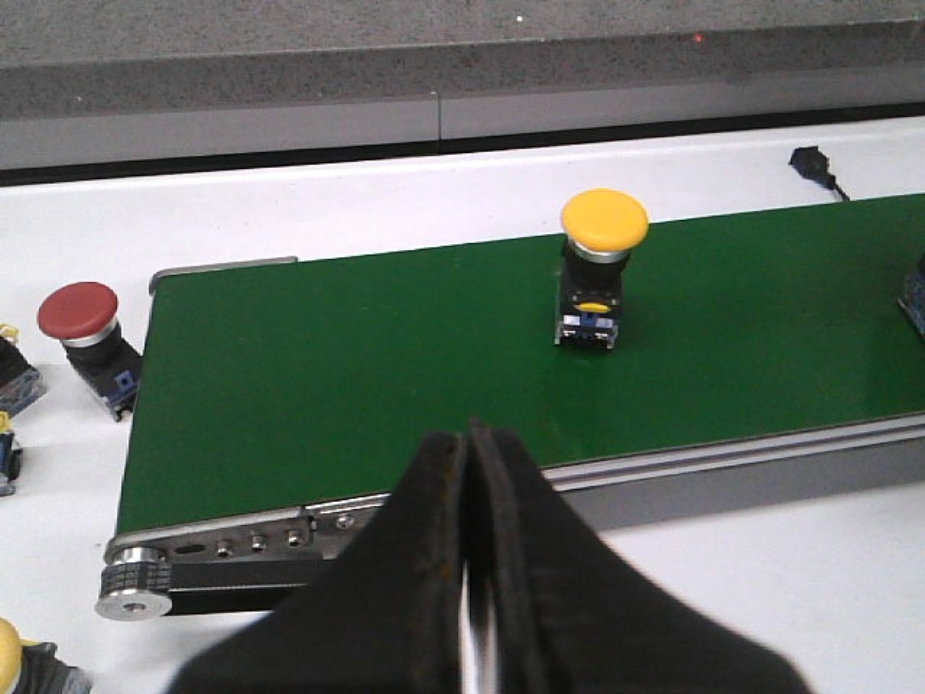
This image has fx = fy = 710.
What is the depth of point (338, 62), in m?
0.508
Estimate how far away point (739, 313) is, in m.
0.373
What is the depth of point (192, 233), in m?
0.511
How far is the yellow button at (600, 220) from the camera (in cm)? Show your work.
Real size ~ 3.6 cm
Opposite edges: (561, 220), (646, 220)
Size in pixels = 646 - 561 = 85 px
Distance from the camera = focal length * real size / size in pixels = 710 * 3.6 / 85 = 30.1 cm
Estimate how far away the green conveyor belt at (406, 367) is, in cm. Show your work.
Real size ~ 38.5 cm
Opposite edges: (139, 405), (893, 298)
Size in pixels = sqrt((893 - 139)**2 + (405 - 298)**2) = 762 px
Distance from the camera = focal length * real size / size in pixels = 710 * 38.5 / 762 = 35.9 cm
